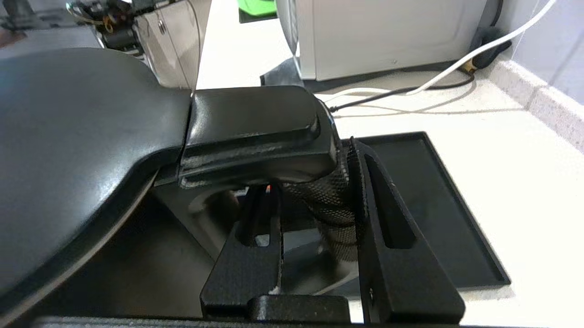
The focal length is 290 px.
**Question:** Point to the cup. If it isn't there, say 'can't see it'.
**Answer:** can't see it

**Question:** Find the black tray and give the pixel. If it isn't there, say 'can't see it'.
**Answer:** (433, 200)

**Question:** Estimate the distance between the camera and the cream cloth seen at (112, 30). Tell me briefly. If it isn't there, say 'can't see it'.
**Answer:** can't see it

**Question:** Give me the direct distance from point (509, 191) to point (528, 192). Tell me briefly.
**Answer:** 22 mm or so.

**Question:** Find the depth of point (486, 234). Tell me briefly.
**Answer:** It's roughly 349 mm from the lens.

